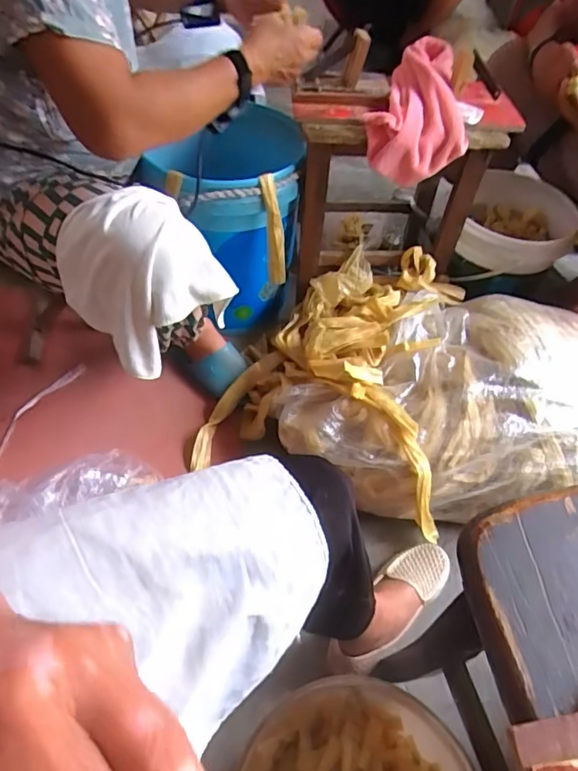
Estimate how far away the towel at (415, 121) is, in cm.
87.2
